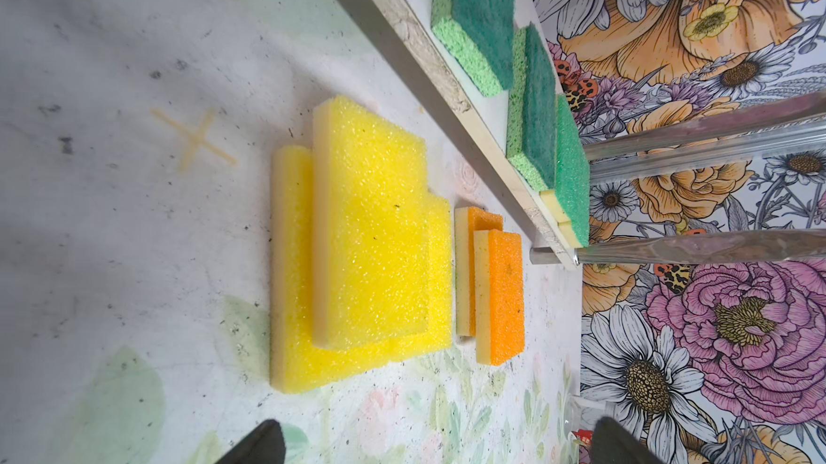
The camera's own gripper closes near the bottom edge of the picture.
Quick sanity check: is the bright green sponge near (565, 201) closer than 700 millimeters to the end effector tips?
Yes.
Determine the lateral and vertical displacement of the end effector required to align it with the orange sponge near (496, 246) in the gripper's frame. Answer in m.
0.055 meters right, 0.033 meters down.
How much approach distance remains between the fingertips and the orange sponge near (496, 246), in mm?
203 millimeters.
